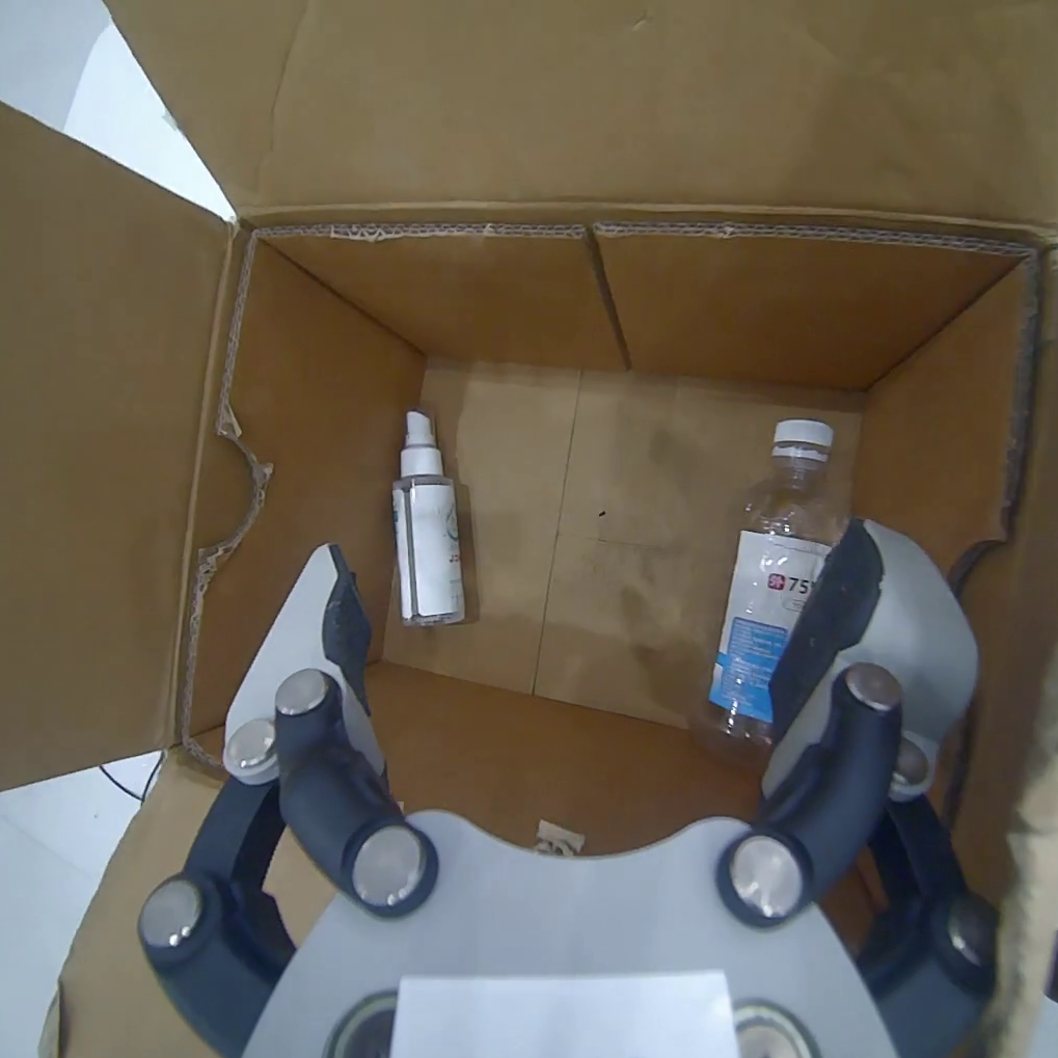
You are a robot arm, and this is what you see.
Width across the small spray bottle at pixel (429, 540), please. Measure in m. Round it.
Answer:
~0.04 metres
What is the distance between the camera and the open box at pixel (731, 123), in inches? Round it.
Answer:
~5 inches
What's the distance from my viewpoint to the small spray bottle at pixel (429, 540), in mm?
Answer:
~311 millimetres
